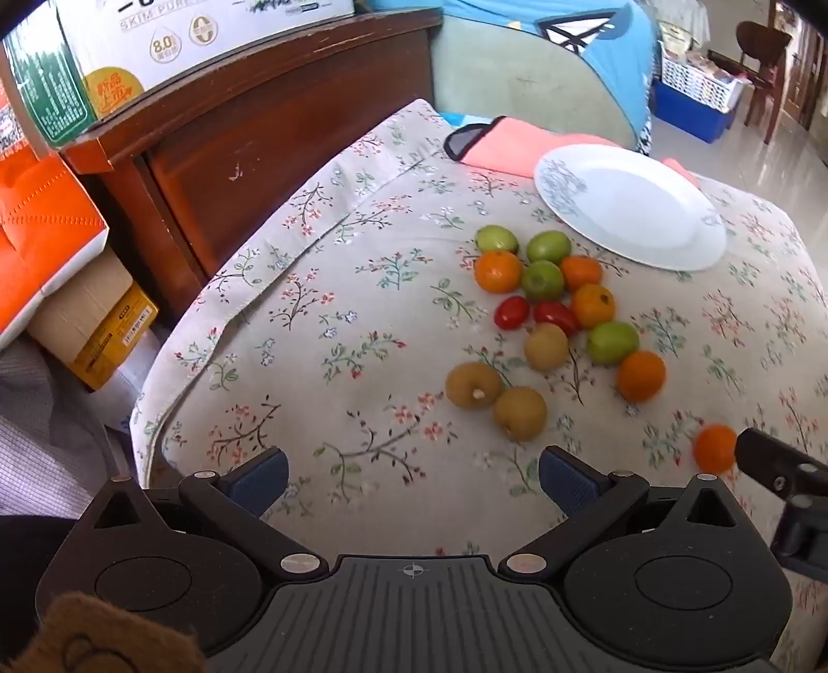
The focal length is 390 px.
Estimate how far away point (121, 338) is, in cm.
35.0
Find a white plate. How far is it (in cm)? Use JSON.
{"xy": [622, 199], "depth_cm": 32.1}
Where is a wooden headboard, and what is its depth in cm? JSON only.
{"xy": [188, 171], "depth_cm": 23.5}
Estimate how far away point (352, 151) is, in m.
0.362
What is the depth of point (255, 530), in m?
0.069
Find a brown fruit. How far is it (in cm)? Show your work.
Pixel: (472, 384)
Edges: (445, 385), (502, 385)
Size in pixels = 502 - 445 = 57 px
Real size ≈ 3.1 cm
Depth = focal length · real size / size in pixels = 390 · 3.1 / 57 = 21.2 cm
